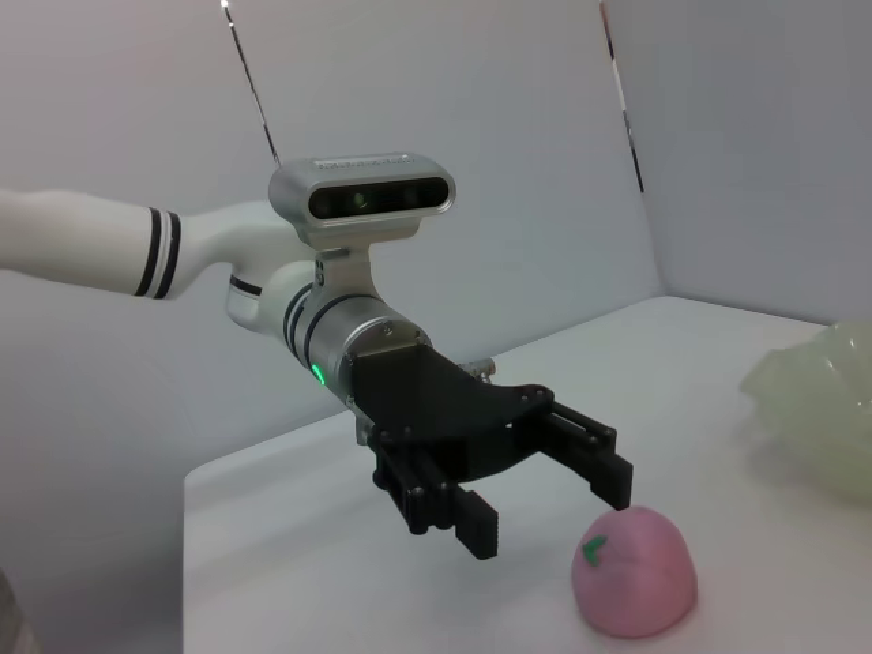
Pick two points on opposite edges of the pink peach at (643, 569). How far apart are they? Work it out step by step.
Physical span ≈ 6.4 cm
Edge pixels: (572, 588), (691, 558)
Apparent span = √((691 - 572)² + (588 - 558)²) = 123 px
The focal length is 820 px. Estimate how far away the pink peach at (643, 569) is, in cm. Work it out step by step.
Distance = focal length · physical span / apparent span = 820 · 6.4 / 123 = 42.7 cm
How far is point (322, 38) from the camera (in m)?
0.871
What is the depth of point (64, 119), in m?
0.815
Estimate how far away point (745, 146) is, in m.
0.792
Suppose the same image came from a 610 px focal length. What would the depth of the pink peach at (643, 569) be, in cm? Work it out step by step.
Distance = focal length · physical span / apparent span = 610 · 6.4 / 123 = 31.7 cm
